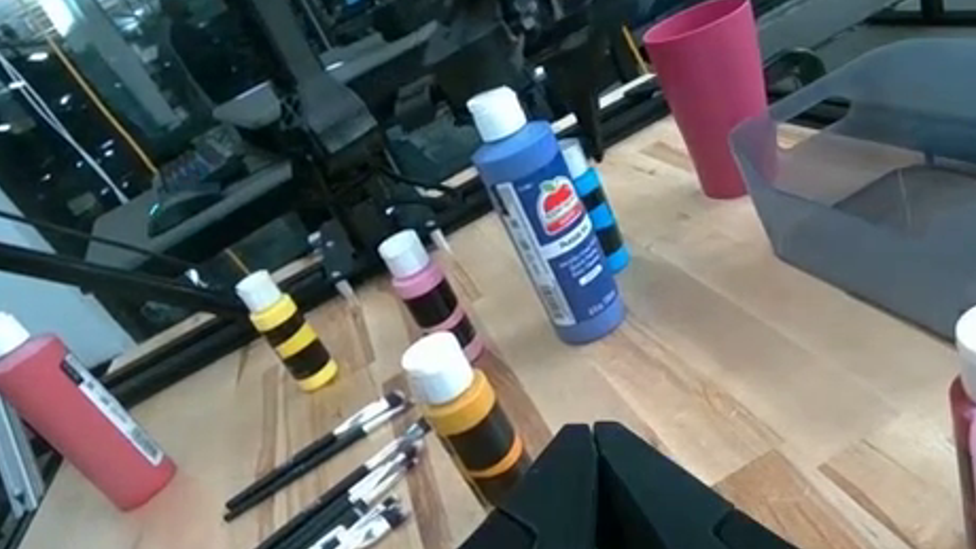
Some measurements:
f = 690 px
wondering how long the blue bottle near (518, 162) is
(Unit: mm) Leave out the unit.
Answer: 163
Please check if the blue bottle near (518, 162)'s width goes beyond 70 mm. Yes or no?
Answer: no
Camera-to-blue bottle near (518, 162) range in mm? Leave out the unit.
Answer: 385
